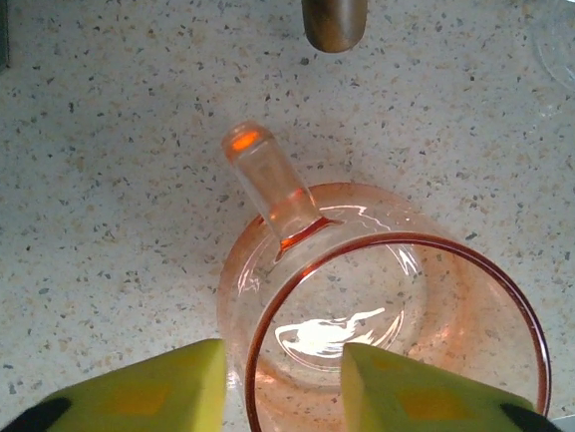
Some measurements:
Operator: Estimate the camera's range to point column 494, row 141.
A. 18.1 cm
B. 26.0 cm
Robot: A.
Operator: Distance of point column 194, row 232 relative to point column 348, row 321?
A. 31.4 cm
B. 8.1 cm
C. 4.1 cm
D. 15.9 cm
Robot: B.
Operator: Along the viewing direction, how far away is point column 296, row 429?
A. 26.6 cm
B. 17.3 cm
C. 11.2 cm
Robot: B.
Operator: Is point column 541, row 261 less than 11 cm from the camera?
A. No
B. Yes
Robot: A.
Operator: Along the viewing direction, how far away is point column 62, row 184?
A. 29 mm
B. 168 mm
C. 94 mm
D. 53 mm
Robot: B.
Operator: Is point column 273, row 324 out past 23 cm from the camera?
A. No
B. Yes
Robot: A.
